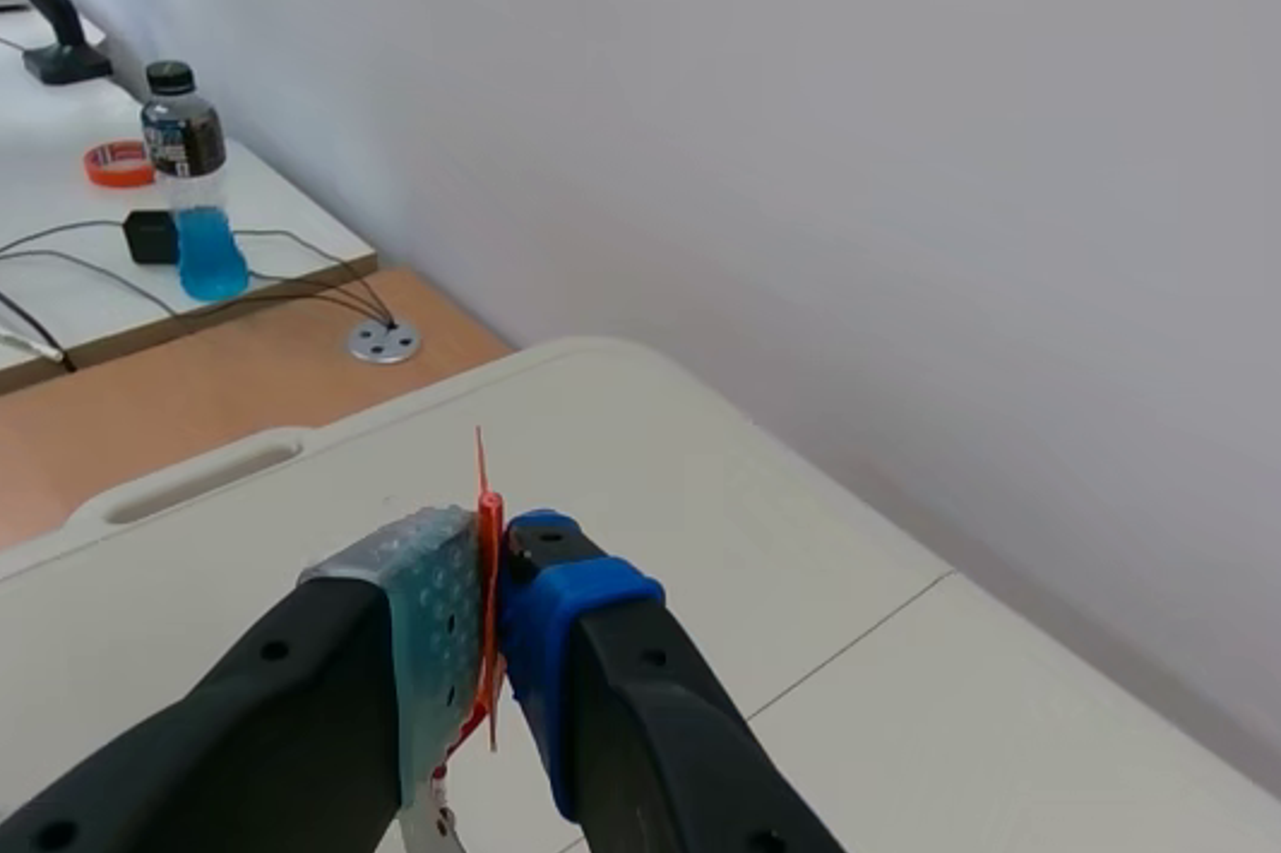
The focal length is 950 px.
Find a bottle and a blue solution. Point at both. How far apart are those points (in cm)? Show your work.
Bottle: pixel (181, 128), depth ≈ 84.1 cm
Blue solution: pixel (215, 272), depth ≈ 96.0 cm
Offset in the image plane ≈ 10.0 cm
Depth offset = 96.0 - 84.1 = 11.9 cm
Distance = √(offset in the image plane² + depth offset²) = √(10.0² + 11.9²) = 15.5 cm
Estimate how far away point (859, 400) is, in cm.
64.9
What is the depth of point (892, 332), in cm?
60.5
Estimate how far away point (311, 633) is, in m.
0.092
